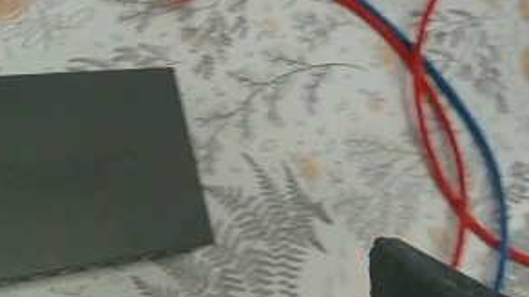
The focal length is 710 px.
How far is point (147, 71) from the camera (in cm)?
38.3
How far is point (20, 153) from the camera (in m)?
0.341
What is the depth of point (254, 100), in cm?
43.8
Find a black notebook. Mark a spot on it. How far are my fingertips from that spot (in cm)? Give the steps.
Where the fingertips would meet: pixel (160, 253), depth: about 14.9 cm
Black notebook: pixel (49, 171), depth: about 34.5 cm
Forward = object depth - fingertip depth = 34.5 - 14.9 = 19.6 cm
Right of the fingertips: about -5.5 cm
Down from the fingertips: about -1.6 cm
Total distance = sqrt(forward^2 + right^2 + down^2) = sqrt(19.6^2 + (-5.5)^2 + (-1.6)^2) = 20.4 cm
